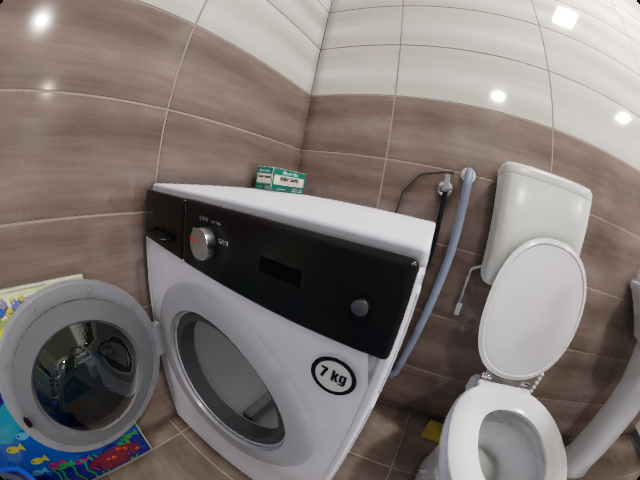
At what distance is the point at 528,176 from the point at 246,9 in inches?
37.83

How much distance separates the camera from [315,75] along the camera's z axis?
2.867 ft

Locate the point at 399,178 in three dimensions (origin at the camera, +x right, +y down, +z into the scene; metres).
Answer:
(0.274, -0.212, 0.777)

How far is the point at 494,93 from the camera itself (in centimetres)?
56.2

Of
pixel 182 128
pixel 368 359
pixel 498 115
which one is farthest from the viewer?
pixel 498 115

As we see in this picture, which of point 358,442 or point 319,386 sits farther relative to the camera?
point 358,442

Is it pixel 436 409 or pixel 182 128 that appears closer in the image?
pixel 182 128

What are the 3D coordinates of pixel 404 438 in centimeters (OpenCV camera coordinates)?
(33.6, 78.8, 67.9)

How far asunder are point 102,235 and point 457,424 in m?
0.884

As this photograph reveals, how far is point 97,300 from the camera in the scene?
0.298 metres

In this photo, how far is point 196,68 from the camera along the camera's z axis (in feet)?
1.460

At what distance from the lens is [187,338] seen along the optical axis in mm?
482

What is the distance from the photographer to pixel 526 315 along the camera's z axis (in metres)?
0.461

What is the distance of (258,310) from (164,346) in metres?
0.422

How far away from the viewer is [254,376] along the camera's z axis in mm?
682

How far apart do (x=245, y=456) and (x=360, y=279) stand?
0.600 m

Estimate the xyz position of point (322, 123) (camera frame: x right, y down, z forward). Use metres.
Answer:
(0.010, -0.470, 0.888)

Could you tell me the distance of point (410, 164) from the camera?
0.752m

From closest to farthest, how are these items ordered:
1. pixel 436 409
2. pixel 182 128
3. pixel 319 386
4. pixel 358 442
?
pixel 319 386 < pixel 182 128 < pixel 358 442 < pixel 436 409

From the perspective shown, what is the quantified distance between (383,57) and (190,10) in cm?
70.9

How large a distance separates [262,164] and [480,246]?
0.788 m

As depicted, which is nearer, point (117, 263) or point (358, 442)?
point (117, 263)

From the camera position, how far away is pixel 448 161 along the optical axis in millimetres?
689
